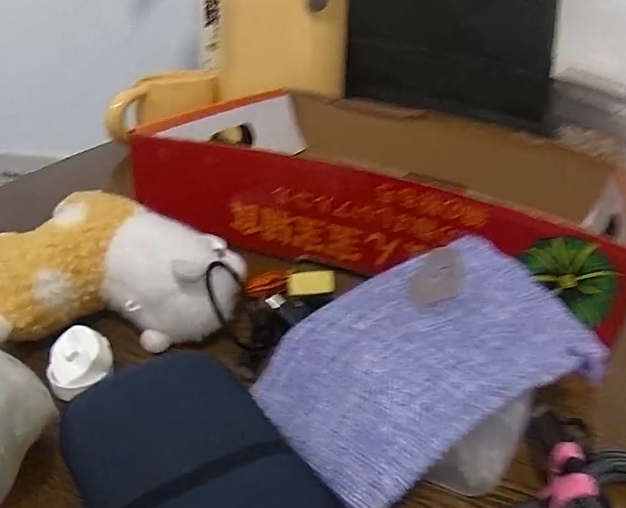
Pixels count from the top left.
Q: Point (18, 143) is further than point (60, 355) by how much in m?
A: approximately 0.955 m
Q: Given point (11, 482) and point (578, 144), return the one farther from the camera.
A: point (578, 144)
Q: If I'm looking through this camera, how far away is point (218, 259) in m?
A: approximately 0.254 m
